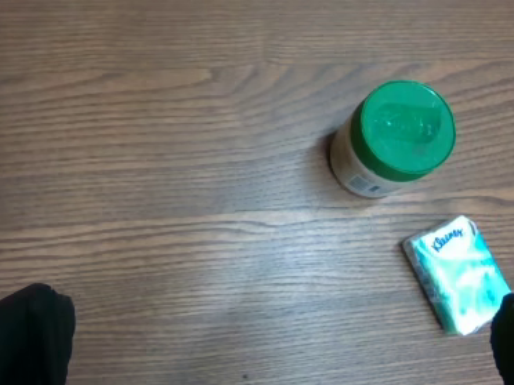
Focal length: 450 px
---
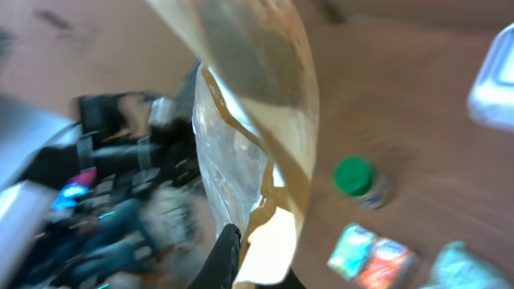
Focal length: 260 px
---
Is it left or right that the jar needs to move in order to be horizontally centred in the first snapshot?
left
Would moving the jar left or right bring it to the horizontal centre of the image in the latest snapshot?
left
